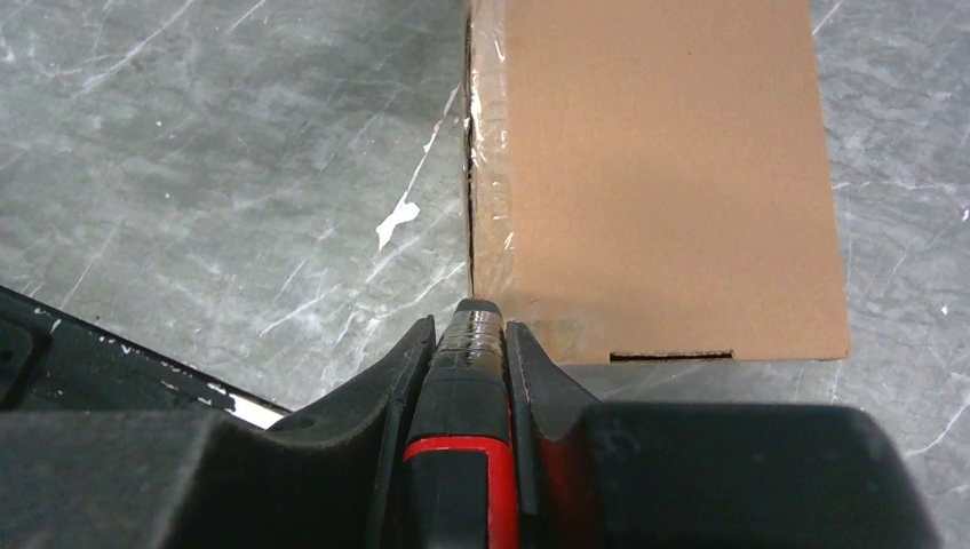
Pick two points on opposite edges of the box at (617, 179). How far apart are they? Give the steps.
True size ≈ 18.3 cm
Endpoints: (469, 182), (829, 176)
Size in pixels = √((829 - 469)² + (182 - 176)²) = 360 px
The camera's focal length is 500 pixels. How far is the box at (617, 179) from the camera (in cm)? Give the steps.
Distance = focal length × true size / size in pixels = 500 × 18.3 / 360 = 25.4 cm
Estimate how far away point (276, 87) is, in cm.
29.8
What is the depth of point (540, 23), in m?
0.25
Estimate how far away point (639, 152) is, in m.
0.24
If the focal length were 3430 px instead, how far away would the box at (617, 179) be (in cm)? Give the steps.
Distance = focal length × true size / size in pixels = 3430 × 18.3 / 360 = 174.4 cm
